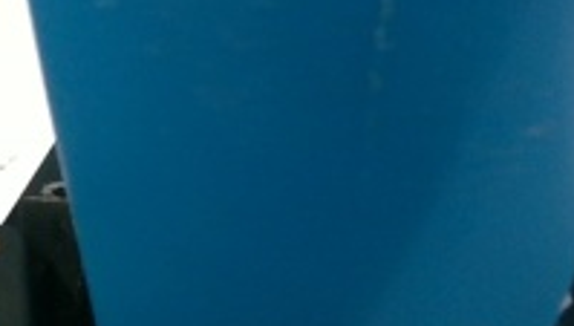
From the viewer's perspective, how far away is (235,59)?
43 millimetres

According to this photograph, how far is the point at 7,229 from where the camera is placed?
0.08 meters

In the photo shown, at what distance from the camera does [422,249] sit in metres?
0.05

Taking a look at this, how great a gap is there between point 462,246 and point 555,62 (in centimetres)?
1.7

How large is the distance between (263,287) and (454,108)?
2.3cm

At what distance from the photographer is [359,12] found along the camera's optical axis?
1.59 inches

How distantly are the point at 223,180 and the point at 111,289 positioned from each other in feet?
0.07

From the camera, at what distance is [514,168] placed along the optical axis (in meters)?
0.05

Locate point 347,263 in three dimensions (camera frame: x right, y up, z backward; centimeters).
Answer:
(0.5, -0.8, -5.4)

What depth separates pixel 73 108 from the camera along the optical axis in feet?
0.17

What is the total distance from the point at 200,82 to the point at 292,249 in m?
0.02

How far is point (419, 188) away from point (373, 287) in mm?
11

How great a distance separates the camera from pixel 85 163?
53 mm

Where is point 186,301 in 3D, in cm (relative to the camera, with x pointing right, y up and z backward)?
(-0.9, -1.3, -5.9)

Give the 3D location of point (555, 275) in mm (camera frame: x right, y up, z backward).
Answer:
(26, -11, -65)

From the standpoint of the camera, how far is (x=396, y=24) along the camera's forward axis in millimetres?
41

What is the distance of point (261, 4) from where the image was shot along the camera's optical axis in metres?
0.04
